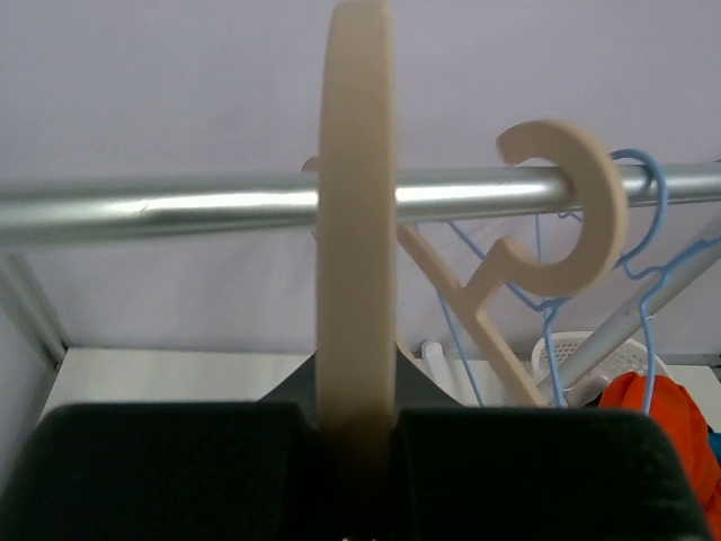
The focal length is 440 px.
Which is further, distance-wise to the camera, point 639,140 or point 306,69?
point 639,140

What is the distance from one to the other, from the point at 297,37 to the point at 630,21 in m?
0.272

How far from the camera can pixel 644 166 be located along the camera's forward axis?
0.198m

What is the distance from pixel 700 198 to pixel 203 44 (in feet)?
1.139

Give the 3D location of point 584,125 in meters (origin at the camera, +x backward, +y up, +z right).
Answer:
(-0.428, 0.145, 0.215)

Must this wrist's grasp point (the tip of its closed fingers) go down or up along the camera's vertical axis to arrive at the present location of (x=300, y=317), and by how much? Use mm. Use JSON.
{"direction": "down", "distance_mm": 44}

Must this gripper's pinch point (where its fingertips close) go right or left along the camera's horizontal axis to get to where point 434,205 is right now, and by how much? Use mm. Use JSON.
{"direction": "right", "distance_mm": 27}

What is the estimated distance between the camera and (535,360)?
654mm

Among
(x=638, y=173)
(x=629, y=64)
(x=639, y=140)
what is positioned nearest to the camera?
(x=638, y=173)

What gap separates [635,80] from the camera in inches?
15.65

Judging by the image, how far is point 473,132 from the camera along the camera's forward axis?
0.422 m

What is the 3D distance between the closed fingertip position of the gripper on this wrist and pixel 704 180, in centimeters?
18.5

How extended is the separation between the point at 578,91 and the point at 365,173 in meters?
0.422

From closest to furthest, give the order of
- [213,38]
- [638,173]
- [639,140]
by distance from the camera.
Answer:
[638,173] → [213,38] → [639,140]

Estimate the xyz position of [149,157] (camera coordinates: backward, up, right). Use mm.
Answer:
(-409, 109, -201)

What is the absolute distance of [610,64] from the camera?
38.4 centimetres

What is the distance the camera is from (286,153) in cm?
42.0

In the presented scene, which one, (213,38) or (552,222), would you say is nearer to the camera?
(213,38)

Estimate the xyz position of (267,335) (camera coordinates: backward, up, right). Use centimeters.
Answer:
(-65.2, -9.1, -14.3)

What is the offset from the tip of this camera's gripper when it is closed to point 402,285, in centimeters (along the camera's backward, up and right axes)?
(-44.6, 0.2, 5.4)

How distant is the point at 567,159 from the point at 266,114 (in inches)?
11.26

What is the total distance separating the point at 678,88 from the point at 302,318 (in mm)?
500

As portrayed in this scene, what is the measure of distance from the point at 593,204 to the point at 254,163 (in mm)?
332

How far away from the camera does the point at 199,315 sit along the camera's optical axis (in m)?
0.601

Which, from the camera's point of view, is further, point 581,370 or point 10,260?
point 10,260

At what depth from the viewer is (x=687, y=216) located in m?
0.544

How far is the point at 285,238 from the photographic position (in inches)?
19.86
